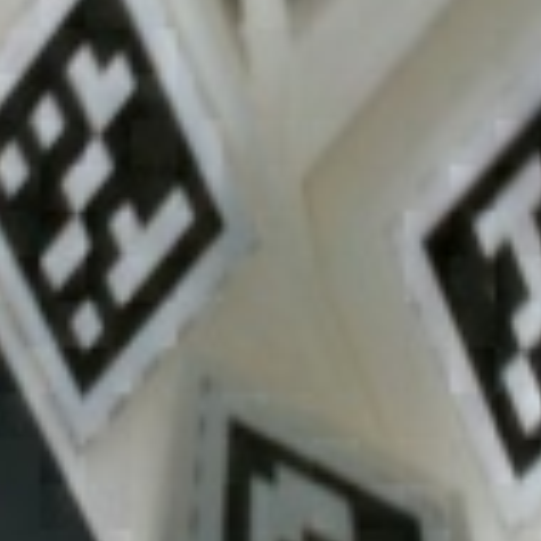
From the viewpoint of this photo, the surface at <253, 401> is 98 millimeters away.
The depth of the surface at <521, 384> is 109 millimeters.
The surface at <59, 475> and the surface at <361, 390> sit about 134 millimeters from each other.
In camera coordinates, the surface at <361, 14> has a depth of 106 millimeters.
Judging by eye, the surface at <59, 475> is 223 millimeters from the camera.
